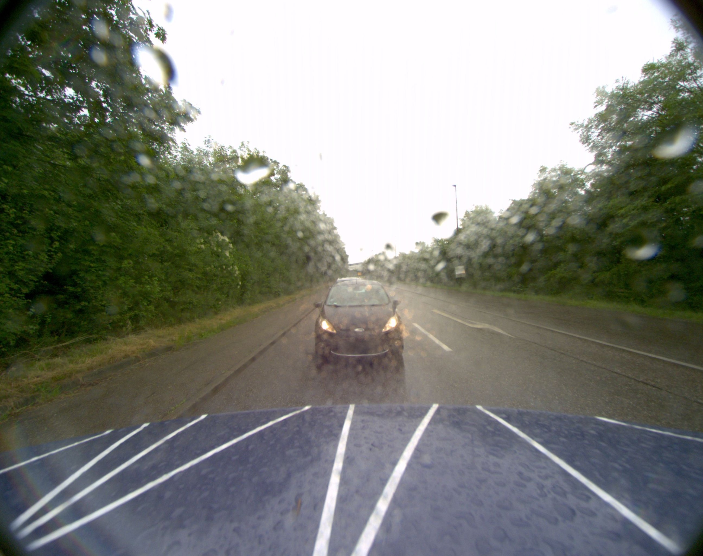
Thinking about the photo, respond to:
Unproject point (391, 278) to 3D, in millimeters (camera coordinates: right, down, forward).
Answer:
(9772, -436, 63049)

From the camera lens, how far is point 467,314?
987 centimetres

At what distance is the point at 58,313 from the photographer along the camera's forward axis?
5.04 m

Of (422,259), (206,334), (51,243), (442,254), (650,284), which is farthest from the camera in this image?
(422,259)

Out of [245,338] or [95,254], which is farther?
[245,338]

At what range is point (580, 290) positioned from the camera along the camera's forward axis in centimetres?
1160

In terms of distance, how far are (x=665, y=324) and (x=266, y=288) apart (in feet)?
53.7

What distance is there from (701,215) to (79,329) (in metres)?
16.0

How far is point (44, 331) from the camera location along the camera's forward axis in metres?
4.95

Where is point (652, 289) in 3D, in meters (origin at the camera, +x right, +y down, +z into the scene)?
(11.08, 0.32, 9.15)

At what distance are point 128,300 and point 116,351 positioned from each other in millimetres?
1206

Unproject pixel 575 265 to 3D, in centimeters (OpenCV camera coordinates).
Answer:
(1311, -89, 1451)

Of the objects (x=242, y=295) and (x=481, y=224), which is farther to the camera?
(x=481, y=224)

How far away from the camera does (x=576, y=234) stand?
11881mm

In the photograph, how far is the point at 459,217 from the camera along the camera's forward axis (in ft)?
77.4

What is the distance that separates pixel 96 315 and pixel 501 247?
2083 centimetres

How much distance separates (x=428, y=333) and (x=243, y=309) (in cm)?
846

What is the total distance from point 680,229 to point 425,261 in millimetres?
28447

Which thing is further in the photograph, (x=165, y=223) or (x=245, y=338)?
(x=165, y=223)

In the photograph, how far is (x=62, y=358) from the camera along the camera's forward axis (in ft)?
15.3

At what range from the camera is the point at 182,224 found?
352 inches

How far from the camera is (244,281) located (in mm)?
12002

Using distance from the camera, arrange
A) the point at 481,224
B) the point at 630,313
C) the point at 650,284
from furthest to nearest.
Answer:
1. the point at 481,224
2. the point at 650,284
3. the point at 630,313
